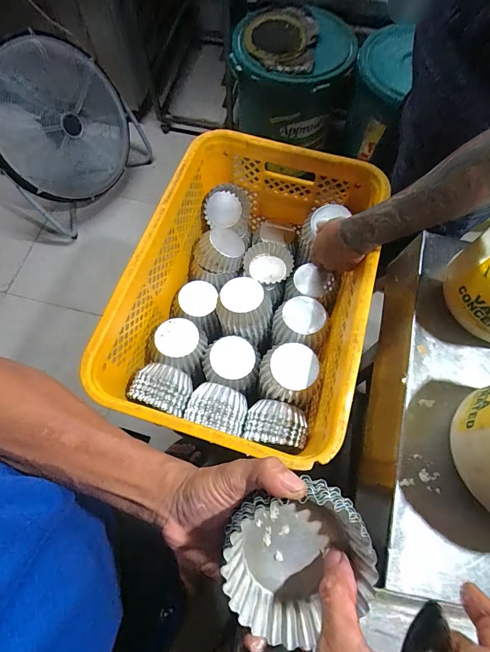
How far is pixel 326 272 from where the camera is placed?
65.8 centimetres

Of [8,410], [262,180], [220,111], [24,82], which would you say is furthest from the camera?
[220,111]

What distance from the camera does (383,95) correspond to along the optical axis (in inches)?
54.38

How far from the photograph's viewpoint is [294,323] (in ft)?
1.909

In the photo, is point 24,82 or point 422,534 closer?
point 422,534

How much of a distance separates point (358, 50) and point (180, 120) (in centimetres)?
92.7

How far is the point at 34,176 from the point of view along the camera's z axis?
156.4 cm

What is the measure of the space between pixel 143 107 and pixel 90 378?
6.005 ft

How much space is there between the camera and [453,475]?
0.420 meters

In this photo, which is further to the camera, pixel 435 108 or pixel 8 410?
pixel 435 108

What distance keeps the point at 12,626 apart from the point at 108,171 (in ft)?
5.309

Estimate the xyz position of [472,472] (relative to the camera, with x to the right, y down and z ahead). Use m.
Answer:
(0.255, 0.164, 0.376)

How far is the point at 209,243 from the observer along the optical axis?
65.8 centimetres

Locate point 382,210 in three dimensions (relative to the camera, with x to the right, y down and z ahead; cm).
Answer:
(18.4, -15.5, 44.9)

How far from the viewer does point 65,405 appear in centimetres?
30.1

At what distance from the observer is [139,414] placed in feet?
1.374

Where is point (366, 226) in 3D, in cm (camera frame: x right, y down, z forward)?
(17.1, -13.9, 47.1)

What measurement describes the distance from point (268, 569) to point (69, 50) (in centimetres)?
159.6

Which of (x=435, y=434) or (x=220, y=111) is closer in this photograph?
(x=435, y=434)

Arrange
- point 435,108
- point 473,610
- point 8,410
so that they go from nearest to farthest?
point 473,610, point 8,410, point 435,108

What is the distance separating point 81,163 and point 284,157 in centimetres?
121.6

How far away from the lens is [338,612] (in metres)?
0.207

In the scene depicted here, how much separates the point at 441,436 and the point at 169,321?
450 millimetres
